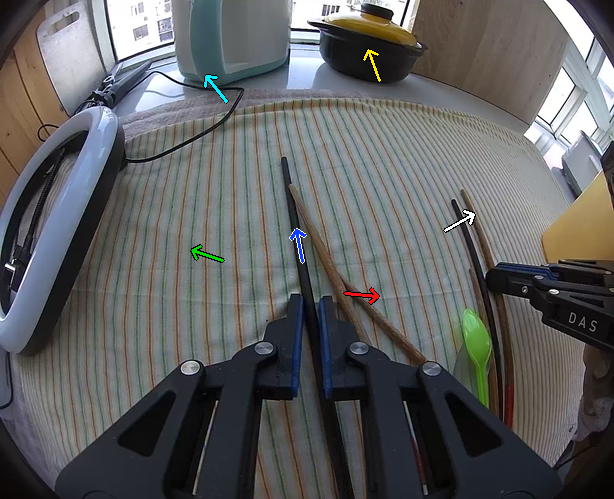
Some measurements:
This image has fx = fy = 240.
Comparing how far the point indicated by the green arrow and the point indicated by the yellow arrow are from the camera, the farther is the point indicated by the yellow arrow.
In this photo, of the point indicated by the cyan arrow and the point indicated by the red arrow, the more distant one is the point indicated by the cyan arrow.
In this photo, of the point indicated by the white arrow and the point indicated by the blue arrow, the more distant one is the point indicated by the white arrow.
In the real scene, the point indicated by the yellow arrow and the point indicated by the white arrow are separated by 24.5 centimetres, point to point.
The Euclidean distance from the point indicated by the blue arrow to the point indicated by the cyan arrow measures 21.0 centimetres.
